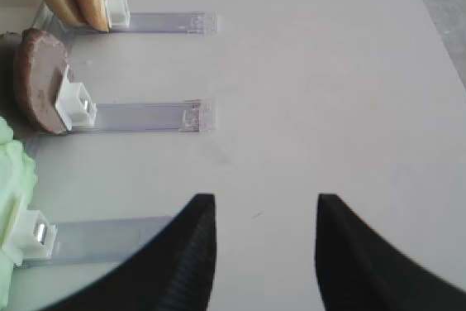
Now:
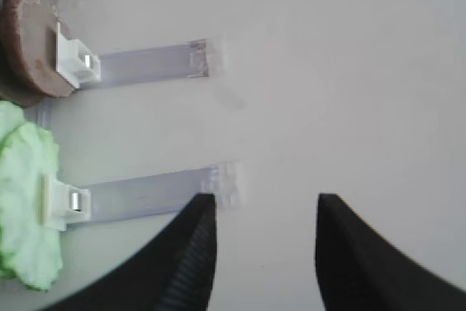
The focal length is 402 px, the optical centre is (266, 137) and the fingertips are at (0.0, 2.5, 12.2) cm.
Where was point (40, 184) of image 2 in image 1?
[9, 205]
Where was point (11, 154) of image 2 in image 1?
out of view
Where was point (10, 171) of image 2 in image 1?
out of view
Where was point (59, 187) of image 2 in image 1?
[28, 213]
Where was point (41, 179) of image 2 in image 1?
[12, 202]
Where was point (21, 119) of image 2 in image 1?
[9, 138]
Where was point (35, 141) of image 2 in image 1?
[17, 161]
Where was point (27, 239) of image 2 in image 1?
out of view
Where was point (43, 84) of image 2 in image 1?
[39, 113]
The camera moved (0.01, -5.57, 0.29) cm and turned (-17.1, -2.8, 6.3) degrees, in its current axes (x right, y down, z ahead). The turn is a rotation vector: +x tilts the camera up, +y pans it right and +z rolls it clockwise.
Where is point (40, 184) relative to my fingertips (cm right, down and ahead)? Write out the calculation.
In image 1: (9, 205)
Lens distortion: small
With the camera's turn undone = (9, 205) rotated by (17.1, 2.8, -6.3) degrees = (42, 110)
Parallax in y = 110 - 184 = -74 px
Pixels from centre = 110 - 137 = -27 px
Depth = (focal length × move down - pixels from centre × move ahead) / parallax = (402 × (-5.57) - (-27) × 0.29) / (-74) = (-2239.14 - (-7.83)) / (-74) = -2231.31 / (-74) = 30.2 cm
Right of the camera = (x - centre x) × depth / focal length = (40 - 266) × 30.2 / 402 = -17.0 cm
Down from the camera = (y - centre y) × depth / focal length = (184 - 137) × 30.2 / 402 = 3.5 cm
Offset = (right, down, depth) - fingertips = (-17.0, 3.5, 30.2) - (0.0, 2.5, 12.2) = (-17.0, 1.0, 18.0) cm
Between the fingers? no
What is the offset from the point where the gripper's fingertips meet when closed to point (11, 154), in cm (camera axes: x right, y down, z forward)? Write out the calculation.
In image 1: out of view, so can't triangulate
Estimated depth ≈ 26.1 cm
Right of the camera ≈ -16.4 cm
Down from the camera ≈ 1.1 cm
Offset = (right, down, depth) - fingertips = (-16.4, 1.1, 26.1) - (0.0, 2.5, 12.2) = (-16.4, -1.4, 13.9) cm
Between the fingers? no
